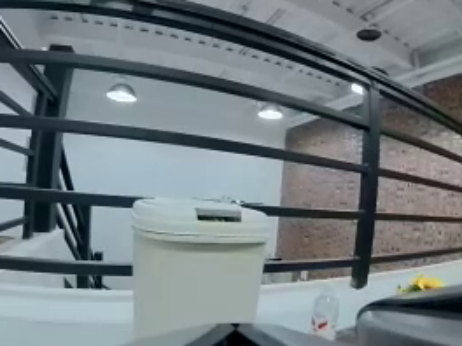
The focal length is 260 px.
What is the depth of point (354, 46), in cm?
321.6
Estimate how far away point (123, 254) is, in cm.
385.0
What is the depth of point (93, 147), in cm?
394.0
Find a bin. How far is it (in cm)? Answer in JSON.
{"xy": [198, 269], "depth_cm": 35.3}
